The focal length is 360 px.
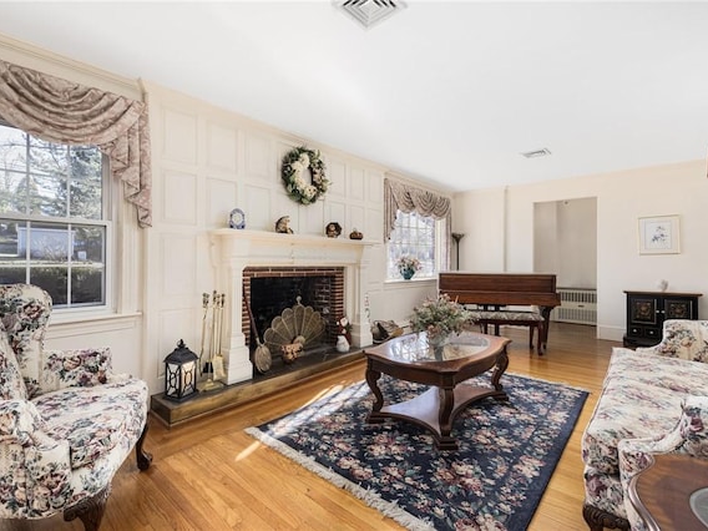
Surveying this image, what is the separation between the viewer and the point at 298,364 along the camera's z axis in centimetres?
362

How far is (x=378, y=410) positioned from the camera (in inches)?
102

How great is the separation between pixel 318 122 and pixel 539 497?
335cm

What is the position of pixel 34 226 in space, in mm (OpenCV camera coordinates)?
(-2184, -269, 2428)

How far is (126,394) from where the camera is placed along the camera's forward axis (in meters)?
1.80

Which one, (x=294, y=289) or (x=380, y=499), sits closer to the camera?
(x=380, y=499)

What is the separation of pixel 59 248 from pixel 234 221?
4.18 feet

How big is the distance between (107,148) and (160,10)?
1084mm

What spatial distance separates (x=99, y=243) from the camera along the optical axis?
2713 millimetres

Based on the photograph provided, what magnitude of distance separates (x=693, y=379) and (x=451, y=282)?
128 inches

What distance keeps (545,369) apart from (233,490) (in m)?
3.37

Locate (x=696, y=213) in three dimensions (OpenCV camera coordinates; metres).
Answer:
(4.55, -0.69, 4.79)

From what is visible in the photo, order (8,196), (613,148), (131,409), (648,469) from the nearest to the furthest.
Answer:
(648,469)
(131,409)
(8,196)
(613,148)

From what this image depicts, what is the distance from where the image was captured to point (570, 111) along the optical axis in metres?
3.22

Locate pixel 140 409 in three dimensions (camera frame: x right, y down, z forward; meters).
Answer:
(-1.08, 0.73, 1.80)

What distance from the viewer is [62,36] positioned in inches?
86.7

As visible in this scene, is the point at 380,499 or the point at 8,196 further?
the point at 8,196

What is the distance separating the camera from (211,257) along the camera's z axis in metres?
3.20

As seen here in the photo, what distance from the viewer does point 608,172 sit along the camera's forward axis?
17.5 ft

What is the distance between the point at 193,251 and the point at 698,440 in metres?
3.21

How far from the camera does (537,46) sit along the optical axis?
2246 millimetres

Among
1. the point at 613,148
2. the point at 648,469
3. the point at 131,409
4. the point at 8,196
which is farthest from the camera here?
the point at 613,148

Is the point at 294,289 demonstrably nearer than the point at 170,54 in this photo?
No
